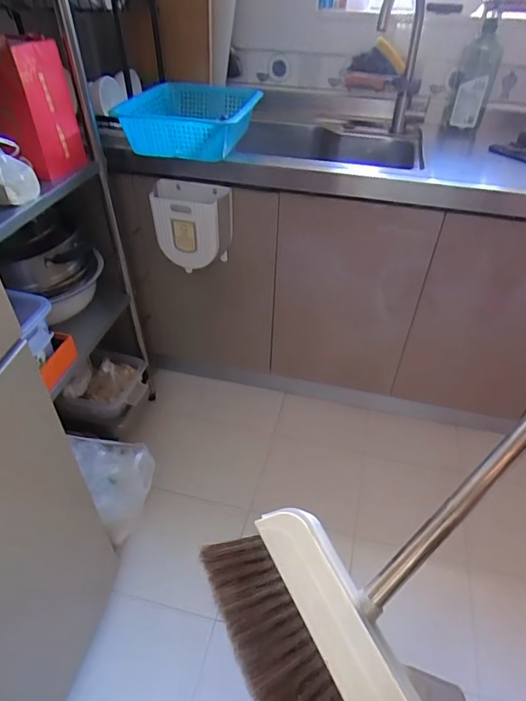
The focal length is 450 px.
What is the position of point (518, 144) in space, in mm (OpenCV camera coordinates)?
(669, -537, 1195)

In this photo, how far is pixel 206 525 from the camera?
3.721 ft

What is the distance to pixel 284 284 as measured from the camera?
7.133 ft

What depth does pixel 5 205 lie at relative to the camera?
82.1 centimetres

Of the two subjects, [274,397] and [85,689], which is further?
[274,397]

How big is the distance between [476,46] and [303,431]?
120.9 centimetres

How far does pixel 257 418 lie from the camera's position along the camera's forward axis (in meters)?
1.555

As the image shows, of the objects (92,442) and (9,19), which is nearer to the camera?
(92,442)

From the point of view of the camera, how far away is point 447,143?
1264 millimetres

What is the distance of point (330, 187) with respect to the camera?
104.5cm

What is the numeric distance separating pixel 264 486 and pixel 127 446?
0.578 m

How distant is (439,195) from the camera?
0.986 metres

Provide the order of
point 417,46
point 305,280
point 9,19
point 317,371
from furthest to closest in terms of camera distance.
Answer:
point 317,371 → point 305,280 → point 417,46 → point 9,19

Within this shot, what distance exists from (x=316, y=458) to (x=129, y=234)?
0.929 metres

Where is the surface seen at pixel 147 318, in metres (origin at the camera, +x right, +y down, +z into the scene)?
(-0.393, -0.108, 1.521)

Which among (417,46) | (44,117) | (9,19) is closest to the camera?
(44,117)

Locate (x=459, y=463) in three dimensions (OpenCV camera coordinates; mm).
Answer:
(626, 362, 1407)

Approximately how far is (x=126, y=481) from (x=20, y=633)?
1.172ft

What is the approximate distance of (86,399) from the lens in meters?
1.244

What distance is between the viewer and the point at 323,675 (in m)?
0.379

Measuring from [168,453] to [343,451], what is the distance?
591 millimetres

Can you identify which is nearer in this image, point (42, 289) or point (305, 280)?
point (42, 289)

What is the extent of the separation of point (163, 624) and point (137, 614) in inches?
2.60
